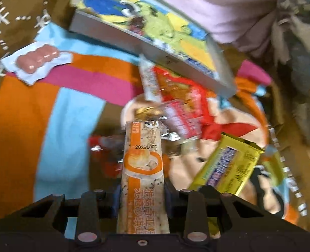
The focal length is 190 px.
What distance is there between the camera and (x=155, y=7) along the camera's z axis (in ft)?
1.37

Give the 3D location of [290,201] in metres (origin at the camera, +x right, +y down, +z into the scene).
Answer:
(0.301, 0.156, 0.307)

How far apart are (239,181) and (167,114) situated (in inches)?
5.19

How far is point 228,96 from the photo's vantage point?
389 millimetres

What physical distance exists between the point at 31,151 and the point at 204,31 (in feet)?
1.75

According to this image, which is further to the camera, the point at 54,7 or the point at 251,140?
the point at 251,140

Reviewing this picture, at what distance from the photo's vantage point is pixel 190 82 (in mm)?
341

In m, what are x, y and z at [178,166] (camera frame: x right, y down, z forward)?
(0.037, 0.064, 0.291)

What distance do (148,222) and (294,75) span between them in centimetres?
54.5

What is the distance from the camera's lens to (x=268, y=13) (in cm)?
50.0

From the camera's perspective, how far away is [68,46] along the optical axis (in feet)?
0.80

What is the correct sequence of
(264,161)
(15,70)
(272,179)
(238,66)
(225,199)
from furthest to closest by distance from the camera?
(238,66)
(264,161)
(272,179)
(15,70)
(225,199)

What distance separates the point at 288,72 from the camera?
0.44 metres

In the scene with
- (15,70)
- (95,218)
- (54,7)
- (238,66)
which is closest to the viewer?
(95,218)

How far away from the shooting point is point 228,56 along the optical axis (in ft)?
1.49

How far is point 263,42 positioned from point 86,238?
2.377ft

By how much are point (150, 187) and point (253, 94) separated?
0.42 metres

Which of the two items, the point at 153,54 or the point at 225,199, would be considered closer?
the point at 225,199

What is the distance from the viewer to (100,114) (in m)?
0.23

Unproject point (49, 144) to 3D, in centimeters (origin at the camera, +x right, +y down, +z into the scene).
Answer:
(-11.4, 1.9, 17.9)

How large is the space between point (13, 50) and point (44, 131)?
119mm

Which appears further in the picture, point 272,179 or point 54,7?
point 272,179

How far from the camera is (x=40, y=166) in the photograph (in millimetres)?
162
